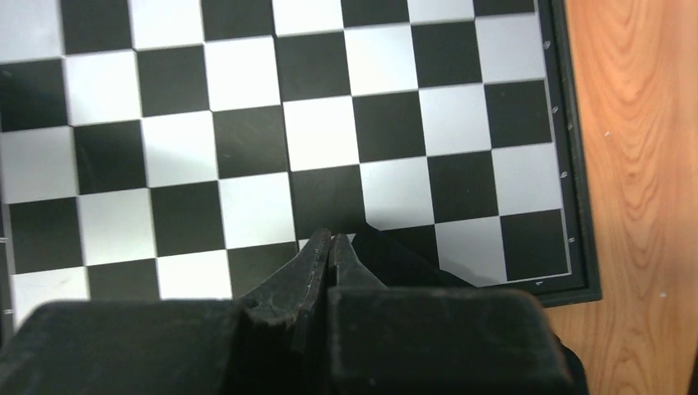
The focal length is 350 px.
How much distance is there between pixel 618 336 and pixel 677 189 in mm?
97

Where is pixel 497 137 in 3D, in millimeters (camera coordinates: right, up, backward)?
(81, 31, -188)

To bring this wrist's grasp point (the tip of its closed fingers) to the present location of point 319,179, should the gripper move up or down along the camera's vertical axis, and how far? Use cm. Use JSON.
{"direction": "up", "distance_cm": 2.6}

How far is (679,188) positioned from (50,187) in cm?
35.4

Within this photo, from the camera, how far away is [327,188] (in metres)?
0.182

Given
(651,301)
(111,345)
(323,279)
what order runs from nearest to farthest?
(111,345), (323,279), (651,301)

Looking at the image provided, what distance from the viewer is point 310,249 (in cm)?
11.9

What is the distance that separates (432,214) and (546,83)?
0.095 m

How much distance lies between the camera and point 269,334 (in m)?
0.045

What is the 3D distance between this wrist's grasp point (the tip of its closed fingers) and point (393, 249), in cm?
4.6

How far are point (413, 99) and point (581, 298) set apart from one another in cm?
13.8

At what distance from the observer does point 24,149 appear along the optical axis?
0.576 ft

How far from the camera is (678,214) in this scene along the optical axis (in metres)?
0.213

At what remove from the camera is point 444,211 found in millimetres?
185

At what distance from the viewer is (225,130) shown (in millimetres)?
180

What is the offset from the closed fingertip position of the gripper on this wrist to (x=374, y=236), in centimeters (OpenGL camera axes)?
(2.1, -0.3, -3.3)

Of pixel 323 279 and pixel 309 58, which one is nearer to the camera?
pixel 323 279

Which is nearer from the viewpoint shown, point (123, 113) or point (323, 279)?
point (323, 279)

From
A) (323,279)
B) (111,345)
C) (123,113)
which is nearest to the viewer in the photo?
(111,345)

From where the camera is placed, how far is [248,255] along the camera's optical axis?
0.590ft

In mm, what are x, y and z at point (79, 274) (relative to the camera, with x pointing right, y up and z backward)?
(-134, -40, -176)

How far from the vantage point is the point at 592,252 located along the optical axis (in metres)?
0.188

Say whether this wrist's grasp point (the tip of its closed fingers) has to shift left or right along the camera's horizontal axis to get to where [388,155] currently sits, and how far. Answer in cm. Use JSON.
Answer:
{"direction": "right", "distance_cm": 2.9}

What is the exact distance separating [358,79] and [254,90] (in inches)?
2.12

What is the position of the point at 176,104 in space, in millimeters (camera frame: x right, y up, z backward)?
(-86, 46, -179)

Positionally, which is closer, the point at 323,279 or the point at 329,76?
the point at 323,279
